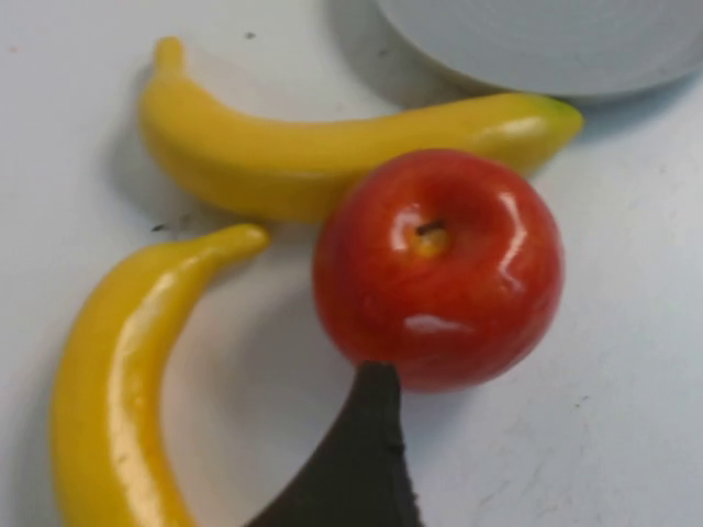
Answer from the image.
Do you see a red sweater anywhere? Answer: No
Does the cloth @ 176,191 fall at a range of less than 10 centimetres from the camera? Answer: Not found
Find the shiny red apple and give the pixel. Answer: 439,269
